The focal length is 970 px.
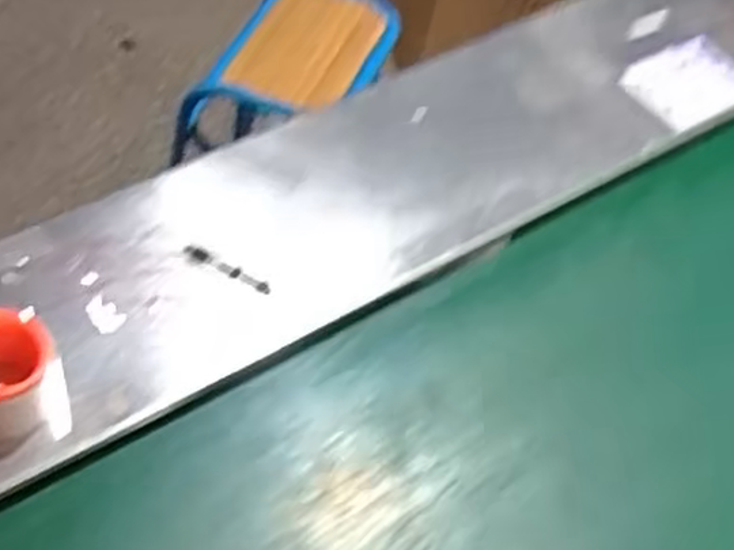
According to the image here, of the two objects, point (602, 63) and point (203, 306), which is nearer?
point (203, 306)

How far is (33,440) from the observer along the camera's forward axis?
79.4cm

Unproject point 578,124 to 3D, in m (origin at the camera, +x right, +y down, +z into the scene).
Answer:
(0.239, -0.172, 1.173)

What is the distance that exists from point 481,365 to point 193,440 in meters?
0.290

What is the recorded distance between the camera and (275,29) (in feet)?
5.285

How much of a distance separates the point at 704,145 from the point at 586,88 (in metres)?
0.151

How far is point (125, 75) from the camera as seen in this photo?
7.208 ft

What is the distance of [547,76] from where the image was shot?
1215mm

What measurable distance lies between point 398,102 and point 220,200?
0.876 ft

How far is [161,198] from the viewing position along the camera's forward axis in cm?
97.3

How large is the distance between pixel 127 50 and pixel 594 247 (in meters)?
1.471

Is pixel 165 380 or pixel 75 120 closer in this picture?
pixel 165 380

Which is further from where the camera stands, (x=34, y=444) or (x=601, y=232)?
(x=601, y=232)

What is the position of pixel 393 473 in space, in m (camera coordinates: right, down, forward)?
(0.022, 0.177, 0.862)

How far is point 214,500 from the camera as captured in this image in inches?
31.82

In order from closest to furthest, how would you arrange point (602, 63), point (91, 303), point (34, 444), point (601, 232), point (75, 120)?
1. point (34, 444)
2. point (91, 303)
3. point (601, 232)
4. point (602, 63)
5. point (75, 120)

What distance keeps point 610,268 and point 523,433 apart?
0.767 feet

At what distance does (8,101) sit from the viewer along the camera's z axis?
2.013m

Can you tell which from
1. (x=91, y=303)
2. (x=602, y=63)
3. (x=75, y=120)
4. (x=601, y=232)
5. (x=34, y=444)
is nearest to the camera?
(x=34, y=444)

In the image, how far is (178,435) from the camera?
84.3 centimetres

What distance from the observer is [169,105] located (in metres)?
2.142

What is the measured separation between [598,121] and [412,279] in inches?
13.49

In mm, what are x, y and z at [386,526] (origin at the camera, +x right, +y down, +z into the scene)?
(16, 216, 826)
